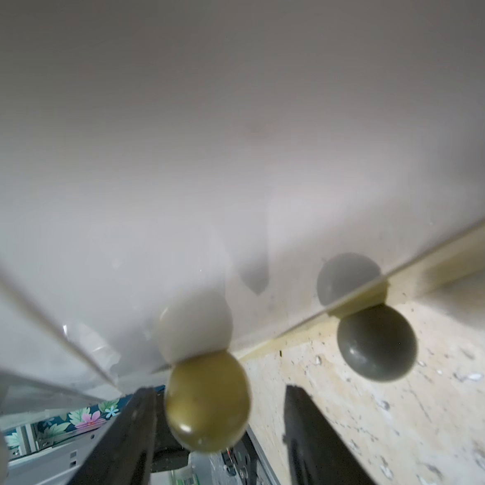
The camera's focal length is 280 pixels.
The olive knob at x=207, y=400 — depth, in inches? Number only. -> 3.3
tool tip to the grey knob at x=377, y=344, distance please
I need it in inches. Number only. -> 2.5
How much do I need to move up or down, in my own frame, to center the gripper on the olive knob at x=207, y=400, in inches? Number only. Count up as positive. -> 0.4
